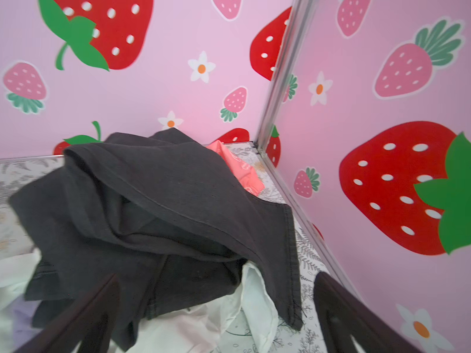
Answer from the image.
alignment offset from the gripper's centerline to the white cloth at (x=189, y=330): 2.6 cm left / 14.0 cm down.
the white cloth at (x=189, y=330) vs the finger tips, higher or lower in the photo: Lower.
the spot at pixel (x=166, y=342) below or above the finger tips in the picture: Below.
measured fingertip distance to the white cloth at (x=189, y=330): 15.1 cm.
